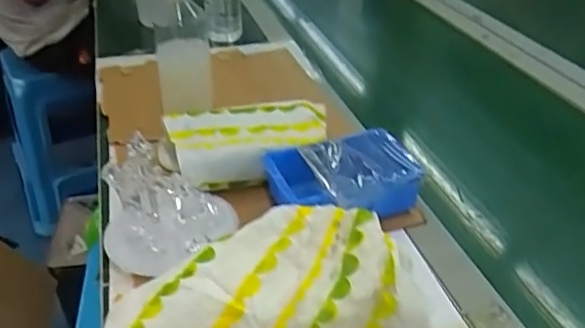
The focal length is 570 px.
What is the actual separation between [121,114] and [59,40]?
0.567 meters

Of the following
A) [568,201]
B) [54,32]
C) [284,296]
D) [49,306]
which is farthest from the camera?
[568,201]

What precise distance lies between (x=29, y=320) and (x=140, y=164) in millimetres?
886

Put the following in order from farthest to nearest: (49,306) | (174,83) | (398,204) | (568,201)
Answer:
(568,201)
(49,306)
(174,83)
(398,204)

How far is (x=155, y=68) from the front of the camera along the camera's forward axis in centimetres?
92.2

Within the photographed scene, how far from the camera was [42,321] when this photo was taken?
48.04 inches

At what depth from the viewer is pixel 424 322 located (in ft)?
1.500

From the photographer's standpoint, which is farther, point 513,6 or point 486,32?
point 513,6

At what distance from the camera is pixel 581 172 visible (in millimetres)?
1555

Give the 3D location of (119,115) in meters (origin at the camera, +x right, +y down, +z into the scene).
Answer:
(-0.324, -0.090, 1.071)

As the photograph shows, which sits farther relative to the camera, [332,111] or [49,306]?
[49,306]

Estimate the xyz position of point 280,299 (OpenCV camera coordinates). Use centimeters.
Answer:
(-1.0, 10.7, 45.2)

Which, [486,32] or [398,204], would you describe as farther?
[486,32]

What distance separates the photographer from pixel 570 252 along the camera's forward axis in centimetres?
166.2

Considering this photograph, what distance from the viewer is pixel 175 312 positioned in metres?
0.463

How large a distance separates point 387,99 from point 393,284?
1319mm

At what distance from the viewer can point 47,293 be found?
1202 mm

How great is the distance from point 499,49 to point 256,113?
0.551 m

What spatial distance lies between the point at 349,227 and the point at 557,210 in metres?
1.383

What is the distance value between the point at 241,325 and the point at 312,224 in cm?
11.0

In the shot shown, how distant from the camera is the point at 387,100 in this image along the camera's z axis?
1.712 m

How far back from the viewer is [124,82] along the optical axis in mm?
963

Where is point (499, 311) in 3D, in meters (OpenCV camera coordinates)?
(0.177, 0.127, 0.489)
